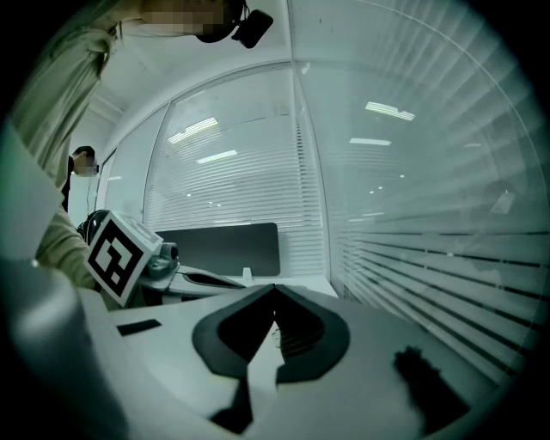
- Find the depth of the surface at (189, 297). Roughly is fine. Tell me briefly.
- Somewhere near 4 in.
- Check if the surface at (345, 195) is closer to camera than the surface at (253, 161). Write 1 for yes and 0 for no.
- 1
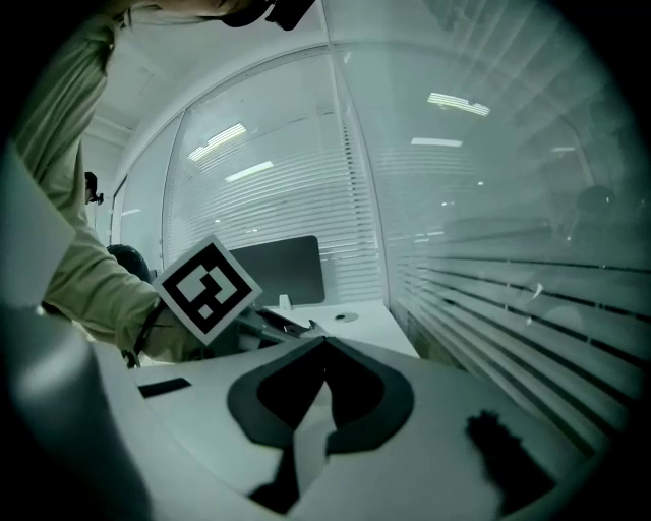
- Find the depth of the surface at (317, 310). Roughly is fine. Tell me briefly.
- Somewhere near 19 in.
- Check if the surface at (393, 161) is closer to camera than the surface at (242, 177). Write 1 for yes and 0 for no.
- 1
